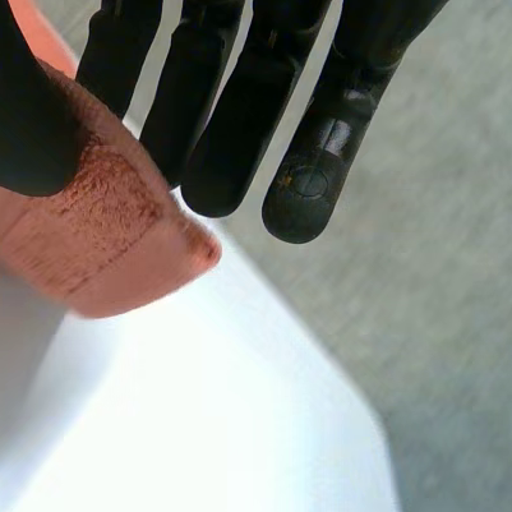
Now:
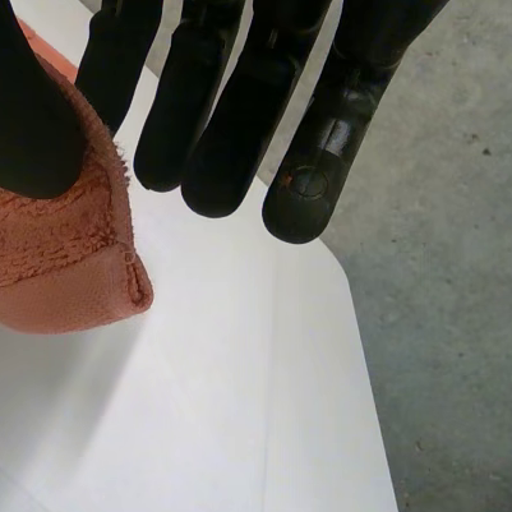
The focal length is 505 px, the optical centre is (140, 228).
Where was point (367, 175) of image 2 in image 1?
[410, 332]
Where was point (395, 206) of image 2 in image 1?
[438, 366]
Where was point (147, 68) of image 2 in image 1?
hidden
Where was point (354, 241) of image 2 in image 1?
[393, 396]
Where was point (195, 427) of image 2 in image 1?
out of view
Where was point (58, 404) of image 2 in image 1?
out of view
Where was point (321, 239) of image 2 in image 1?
[358, 389]
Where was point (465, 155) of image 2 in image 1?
out of view
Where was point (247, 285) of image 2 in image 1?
[291, 468]
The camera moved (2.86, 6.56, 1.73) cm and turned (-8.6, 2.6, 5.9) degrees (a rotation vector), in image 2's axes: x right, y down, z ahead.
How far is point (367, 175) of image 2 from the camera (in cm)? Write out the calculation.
Same point in image 1: (410, 332)
Lens distortion: small
With the camera's turn undone = (410, 332) rotated by (8.6, -2.6, -5.9) degrees = (382, 228)
Disparity in y = 228 - 175 = 53 px
Pixels from centre = 228 - 228 = 0 px
Depth = (focal length * move down - pixels from centre * move ahead) / disparity = (505 * 6.56 - 0 * 1.73) / 53 = (3312.8 - 0) / 53 = 3312.8 / 53 = 62.5 cm
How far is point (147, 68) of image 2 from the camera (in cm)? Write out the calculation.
Same point in image 1: hidden, so can't triangulate
Depth ~ 62.5 cm
